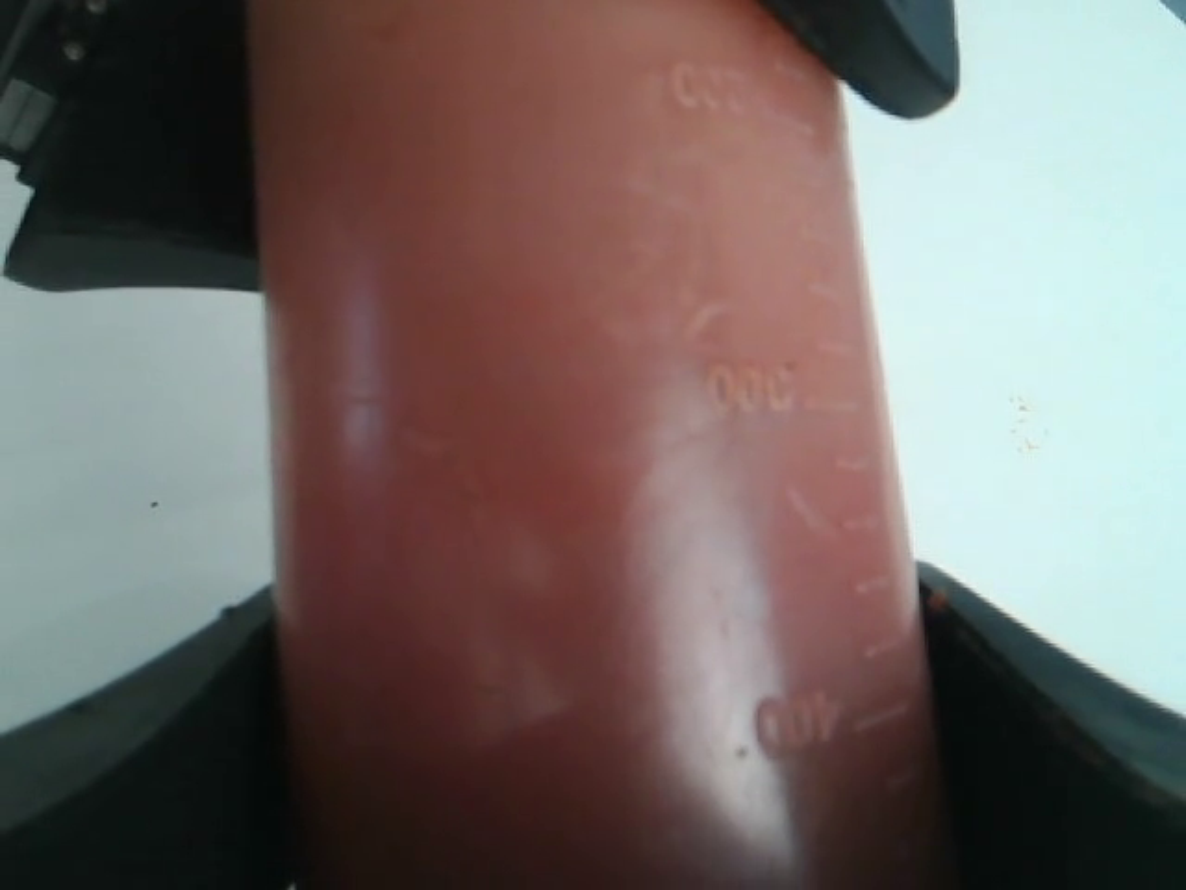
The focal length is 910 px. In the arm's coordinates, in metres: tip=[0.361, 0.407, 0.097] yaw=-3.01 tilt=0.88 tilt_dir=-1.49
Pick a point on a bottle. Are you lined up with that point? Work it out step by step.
Bottle: at (577, 483)
Where the gripper would land if lowered straight down: (602, 662)
Offset right in the picture: about -0.008 m
Offset up in the picture: about 0.000 m
Picture right, in the arm's axes = (cos(yaw), sin(yaw)) = (cos(-3.01), sin(-3.01)) = (-0.991, -0.131)
Picture up, in the arm's axes = (-sin(yaw), cos(yaw)) = (0.131, -0.991)
Move = offset right * picture right + offset up * picture up = -0.008 * (-0.991, -0.131) + 0.000 * (0.131, -0.991) = (0.008, 0.001) m
Target = tip + move = (0.361, 0.407) + (0.008, 0.001) = (0.369, 0.408) m
Length of the move = sqrt(0.008^2 + 0.001^2) = 0.008 m
Lined up (within 0.02 m)? 0.008 < 0.02, so yes
